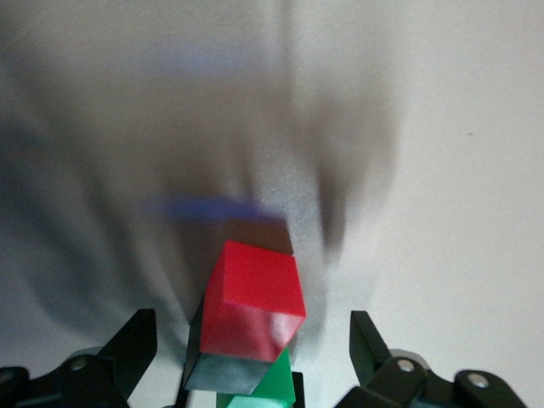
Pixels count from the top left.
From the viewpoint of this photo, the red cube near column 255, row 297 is 0.122 meters away.
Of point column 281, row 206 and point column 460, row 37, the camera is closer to point column 460, row 37.
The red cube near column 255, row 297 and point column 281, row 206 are 0.040 meters apart.
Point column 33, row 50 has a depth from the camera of 0.101 meters.
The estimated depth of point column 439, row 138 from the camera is 0.129 meters.
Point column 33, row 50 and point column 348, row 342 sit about 0.197 meters from each other.
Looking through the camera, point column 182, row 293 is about 0.162 meters away.
